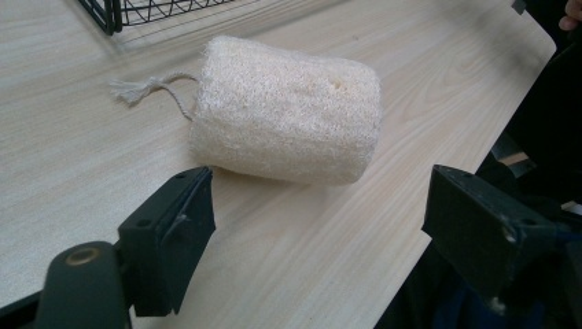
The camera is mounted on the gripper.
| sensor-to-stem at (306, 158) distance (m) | Not found |
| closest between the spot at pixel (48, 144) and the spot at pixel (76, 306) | spot at pixel (76, 306) |
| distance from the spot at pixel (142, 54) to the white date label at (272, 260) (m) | No white date label visible |
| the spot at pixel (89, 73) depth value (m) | 0.150 |
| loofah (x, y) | (288, 108) |
